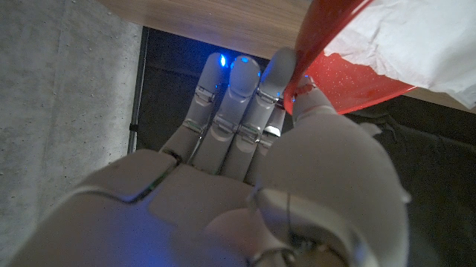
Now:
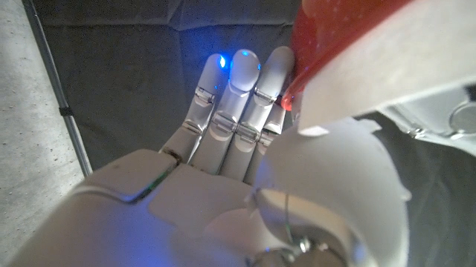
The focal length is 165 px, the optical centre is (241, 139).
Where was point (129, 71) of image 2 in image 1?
hidden
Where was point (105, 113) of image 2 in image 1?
[162, 137]
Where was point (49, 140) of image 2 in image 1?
[112, 146]
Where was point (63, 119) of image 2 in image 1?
[129, 133]
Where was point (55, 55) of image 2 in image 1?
[144, 86]
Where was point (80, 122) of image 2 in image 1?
[140, 139]
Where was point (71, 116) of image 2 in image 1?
[136, 132]
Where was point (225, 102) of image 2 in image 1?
moved
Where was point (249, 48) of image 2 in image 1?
hidden
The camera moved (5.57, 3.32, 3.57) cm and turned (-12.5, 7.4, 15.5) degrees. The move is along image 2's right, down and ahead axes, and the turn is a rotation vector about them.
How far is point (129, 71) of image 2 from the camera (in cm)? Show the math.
Same point in image 1: hidden, so can't triangulate
Estimated depth ≈ 47.2 cm
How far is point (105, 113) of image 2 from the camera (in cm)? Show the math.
Same point in image 1: (162, 137)
Lens distortion: small
Corrected for the turn = (162, 137) rotated by (12.5, -7.4, -15.5) degrees = (130, 126)
Shift in x = 130 - 105 = 25 px
Pixels from centre = 130 - 241 = -111 px
Depth = (focal length · move right - pixels from centre · move ahead) / shift = (165 · 5.57 - (-111) · 3.57) / 25 = (919.05 - (-396.27)) / 25 = 1315.32 / 25 = 52.6 cm
